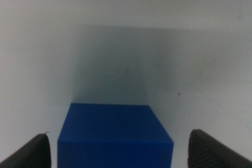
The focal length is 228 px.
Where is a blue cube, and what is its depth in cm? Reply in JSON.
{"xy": [114, 144], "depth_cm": 10.7}
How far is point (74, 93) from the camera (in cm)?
14.4
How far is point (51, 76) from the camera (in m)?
0.139
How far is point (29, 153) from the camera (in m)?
0.096
